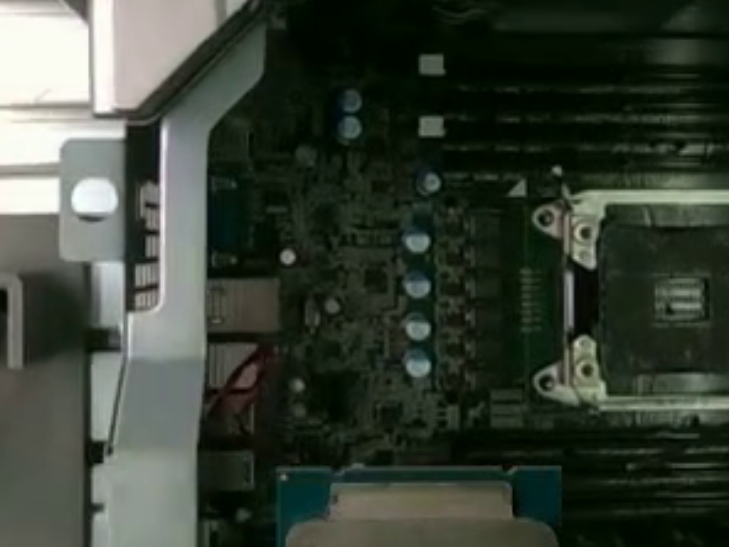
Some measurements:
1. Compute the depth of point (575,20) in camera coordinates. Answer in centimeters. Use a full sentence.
Measured from the camera, point (575,20) is 32.3cm away.
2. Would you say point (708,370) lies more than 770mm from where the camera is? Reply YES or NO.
NO
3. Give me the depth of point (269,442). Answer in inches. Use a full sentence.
From where the picture was taken, point (269,442) is about 12.8in away.
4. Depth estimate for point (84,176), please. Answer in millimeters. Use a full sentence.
The distance between the lens and point (84,176) is 193mm.
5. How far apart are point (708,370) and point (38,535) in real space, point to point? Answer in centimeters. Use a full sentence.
The distance of point (708,370) from point (38,535) is about 23.8cm.
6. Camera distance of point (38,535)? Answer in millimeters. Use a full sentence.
From where the picture was taken, point (38,535) is about 342mm away.
